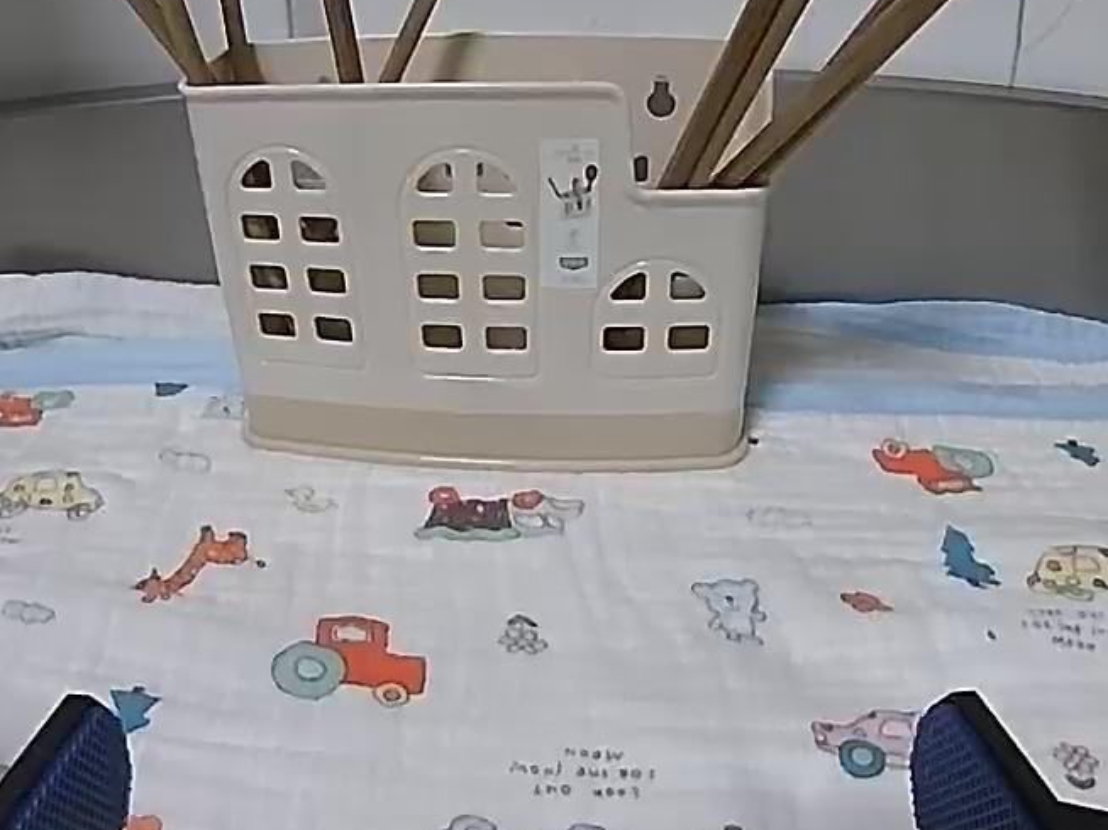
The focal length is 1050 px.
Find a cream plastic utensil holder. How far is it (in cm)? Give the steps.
Location: (453, 268)
Edge pixels: (215, 247), (759, 254)
Span in pixels = √((759 - 215)² + (254 - 247)²) = 544 px
Actual span ≈ 18.6 cm
Distance from the camera = focal length · actual span / span in pixels = 1050 · 18.6 / 544 = 35.9 cm
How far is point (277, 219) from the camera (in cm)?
33.9
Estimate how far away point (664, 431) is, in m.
0.368
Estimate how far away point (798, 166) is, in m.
0.435
